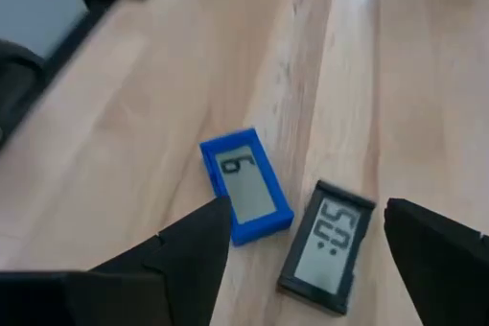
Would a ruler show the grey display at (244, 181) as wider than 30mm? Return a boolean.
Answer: False
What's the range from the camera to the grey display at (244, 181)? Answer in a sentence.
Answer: The range from the camera to the grey display at (244, 181) is 170mm.
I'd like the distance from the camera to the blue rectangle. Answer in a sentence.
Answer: Looking through the camera, the blue rectangle is about 156mm away.
